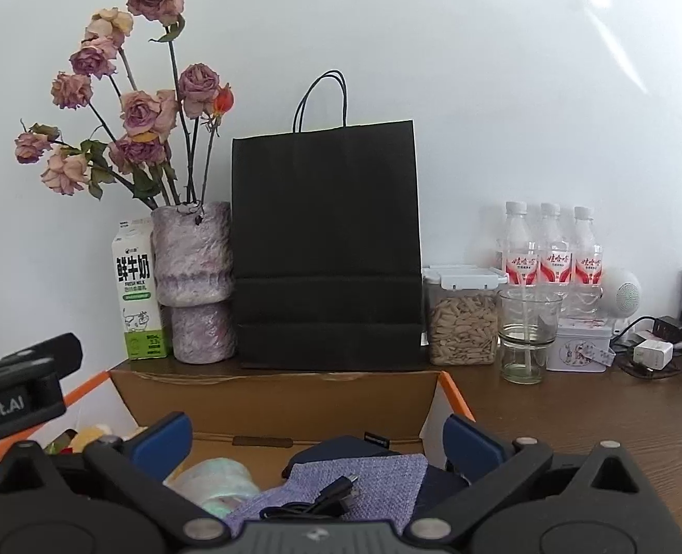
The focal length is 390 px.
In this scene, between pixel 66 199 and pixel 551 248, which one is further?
pixel 66 199

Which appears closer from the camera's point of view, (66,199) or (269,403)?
(269,403)

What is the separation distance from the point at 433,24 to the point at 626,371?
612 millimetres

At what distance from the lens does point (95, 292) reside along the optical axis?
0.681m

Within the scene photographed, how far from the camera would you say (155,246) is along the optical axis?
1.741ft

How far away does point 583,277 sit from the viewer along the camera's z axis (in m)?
0.516

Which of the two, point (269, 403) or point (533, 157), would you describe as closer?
point (269, 403)

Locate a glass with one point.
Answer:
[529,334]

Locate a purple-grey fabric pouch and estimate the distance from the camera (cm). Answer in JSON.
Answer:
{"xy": [381, 471], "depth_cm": 20.3}

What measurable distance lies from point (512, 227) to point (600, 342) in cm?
21.0

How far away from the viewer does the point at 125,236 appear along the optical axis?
555mm

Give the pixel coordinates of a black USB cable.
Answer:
[318,502]

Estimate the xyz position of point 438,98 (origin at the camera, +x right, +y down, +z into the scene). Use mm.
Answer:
(157, -287, 556)

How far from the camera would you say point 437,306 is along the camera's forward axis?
0.494 m

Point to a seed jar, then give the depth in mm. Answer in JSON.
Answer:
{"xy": [464, 316], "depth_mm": 492}

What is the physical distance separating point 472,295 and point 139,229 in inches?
20.19

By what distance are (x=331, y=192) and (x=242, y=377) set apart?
0.898 feet

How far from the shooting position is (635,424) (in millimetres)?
301

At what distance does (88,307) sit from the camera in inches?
27.10

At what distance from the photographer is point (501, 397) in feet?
1.330

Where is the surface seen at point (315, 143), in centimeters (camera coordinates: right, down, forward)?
(-3.2, -18.0, 49.6)
